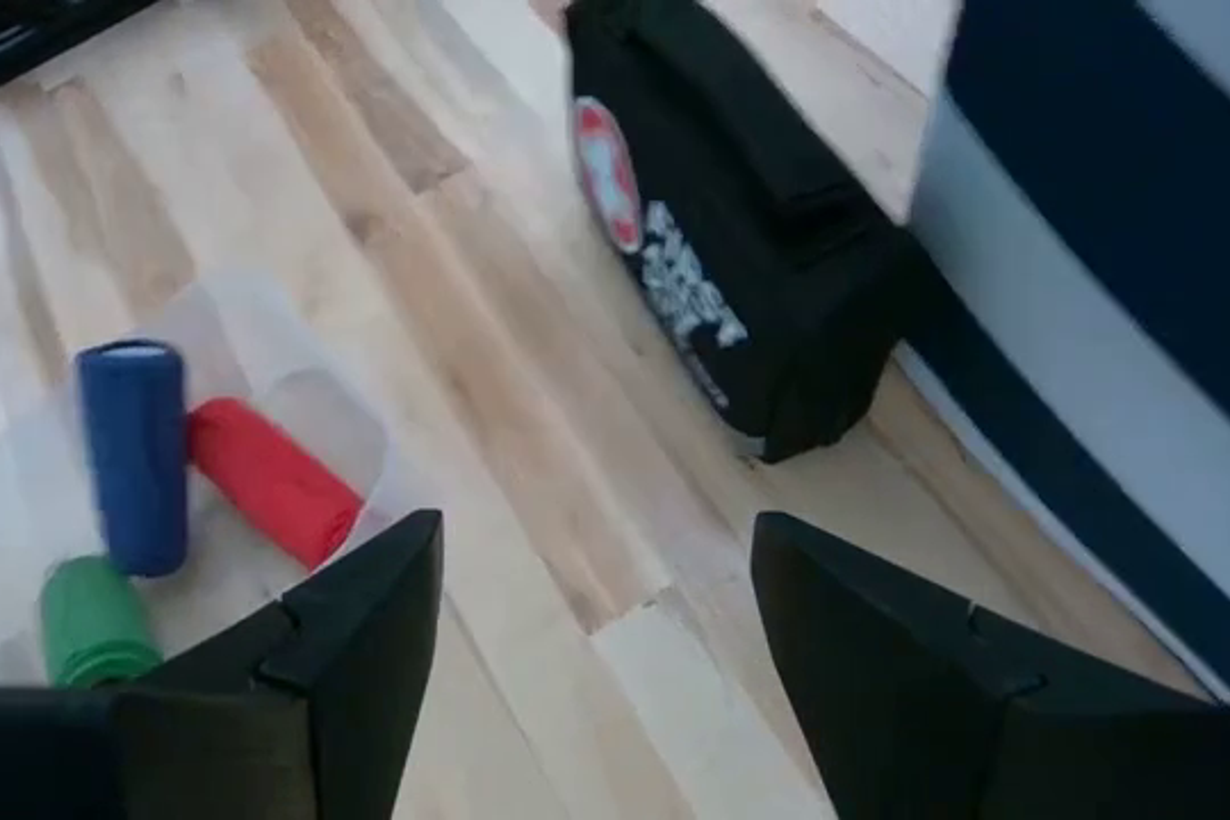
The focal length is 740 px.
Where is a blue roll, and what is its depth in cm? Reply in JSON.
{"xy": [130, 372], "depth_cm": 29.9}
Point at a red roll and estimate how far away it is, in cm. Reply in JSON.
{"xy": [288, 493], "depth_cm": 32.0}
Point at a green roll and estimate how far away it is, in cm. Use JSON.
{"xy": [101, 650], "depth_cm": 26.0}
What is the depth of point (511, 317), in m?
0.386
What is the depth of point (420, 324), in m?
0.393
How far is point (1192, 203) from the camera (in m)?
0.157
